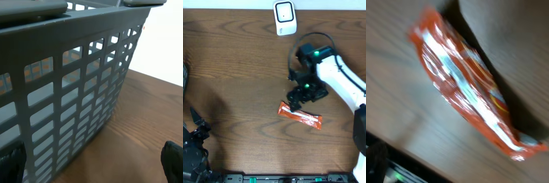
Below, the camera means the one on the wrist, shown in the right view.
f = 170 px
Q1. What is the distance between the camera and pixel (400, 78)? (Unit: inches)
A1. 7.8 inches

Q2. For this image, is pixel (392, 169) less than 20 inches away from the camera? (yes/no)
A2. yes

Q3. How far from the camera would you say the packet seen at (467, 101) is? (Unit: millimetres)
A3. 148 millimetres

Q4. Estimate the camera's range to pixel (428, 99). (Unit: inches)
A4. 8.0 inches

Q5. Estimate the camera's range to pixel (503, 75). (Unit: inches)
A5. 5.9 inches

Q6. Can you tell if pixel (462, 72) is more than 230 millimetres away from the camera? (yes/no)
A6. no

